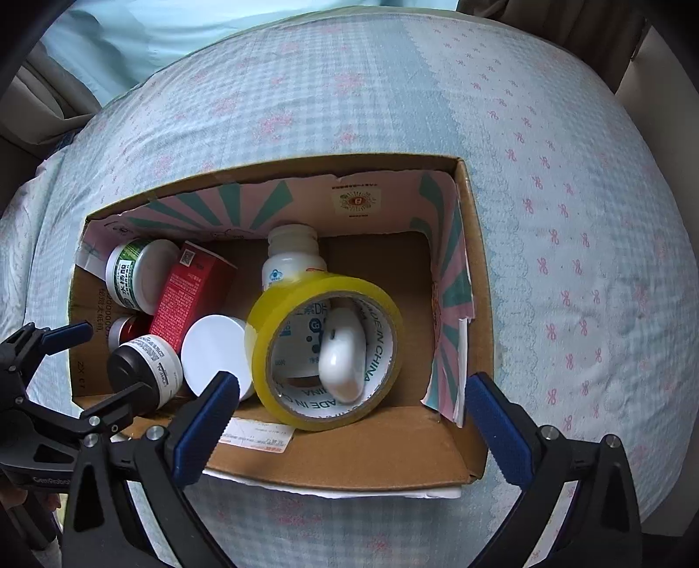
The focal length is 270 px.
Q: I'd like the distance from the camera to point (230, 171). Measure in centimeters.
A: 13.4 cm
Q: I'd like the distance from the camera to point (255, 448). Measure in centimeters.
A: 13.1 cm
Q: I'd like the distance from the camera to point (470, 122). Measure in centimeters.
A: 22.4 cm
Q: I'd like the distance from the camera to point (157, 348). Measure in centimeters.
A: 16.0 cm
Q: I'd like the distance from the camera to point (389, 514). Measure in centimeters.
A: 17.8 cm
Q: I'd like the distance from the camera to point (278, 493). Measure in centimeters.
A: 19.1 cm
